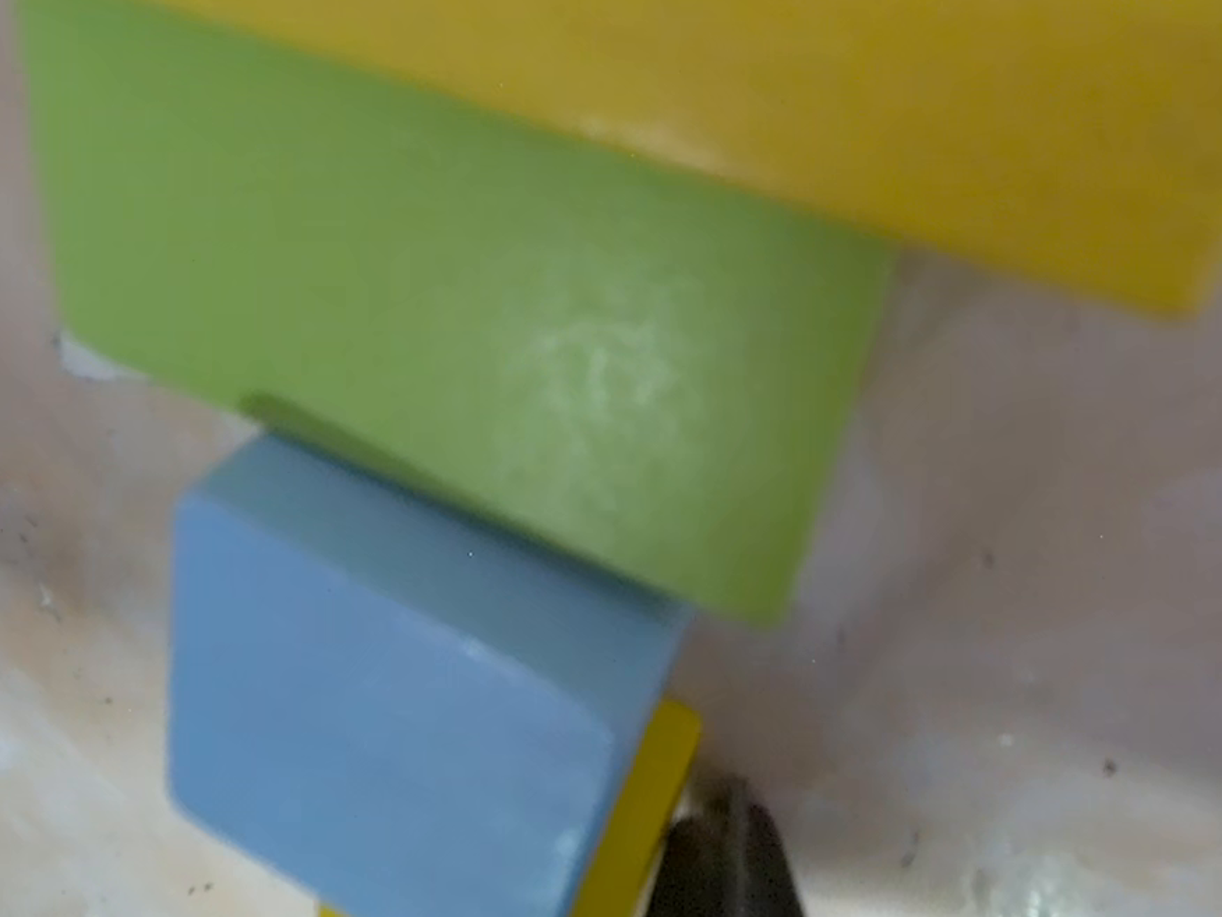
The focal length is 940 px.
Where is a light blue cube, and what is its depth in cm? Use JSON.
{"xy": [343, 599], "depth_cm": 5.5}
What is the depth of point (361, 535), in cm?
5.6
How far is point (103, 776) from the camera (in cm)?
12.9
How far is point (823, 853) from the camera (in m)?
0.10
